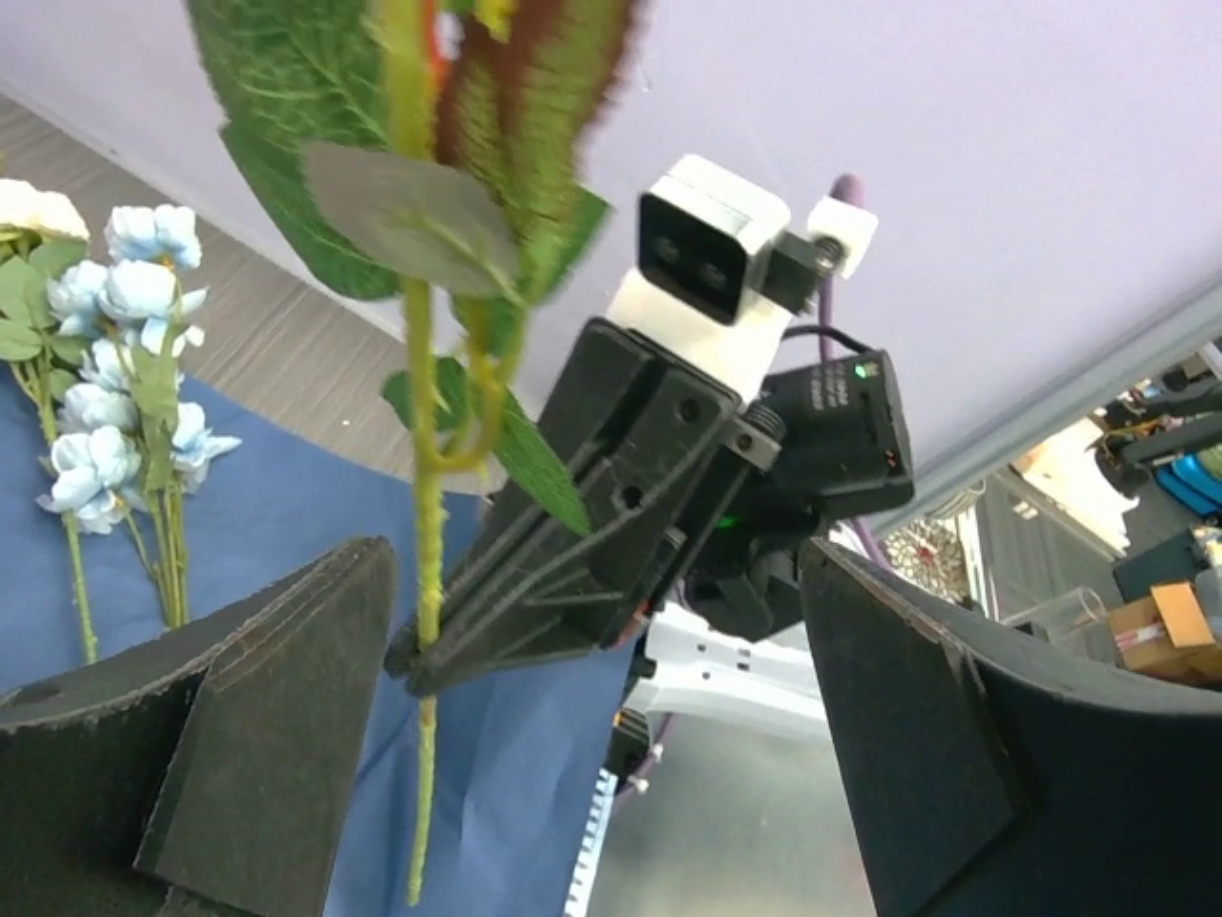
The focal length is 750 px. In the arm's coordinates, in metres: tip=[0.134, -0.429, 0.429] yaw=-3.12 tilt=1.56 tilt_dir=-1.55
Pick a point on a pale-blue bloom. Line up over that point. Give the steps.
Pale-blue bloom: pixel (96, 463)
Going straight down, the gripper lands at: (247, 890)
Error right in the picture ≈ -0.157 m
Error up in the picture ≈ 0.209 m
Picture right, in the arm's axes = (cos(yaw), sin(yaw)) = (cos(-3.12), sin(-3.12)) = (-1.000, -0.022)
Picture up, in the arm's axes = (-sin(yaw), cos(yaw)) = (0.022, -1.000)
Move = error right × picture right + error up × picture up = -0.157 × (-1.000, -0.022) + 0.209 × (0.022, -1.000) = (0.162, -0.206) m
Target = tip + move = (0.134, -0.429) + (0.162, -0.206) = (0.296, -0.635) m
Length of the move = √(0.162² + (-0.206)²) = 0.262 m
Lined up before the move (within 0.02 m)? 0.262 ≥ 0.02, so no
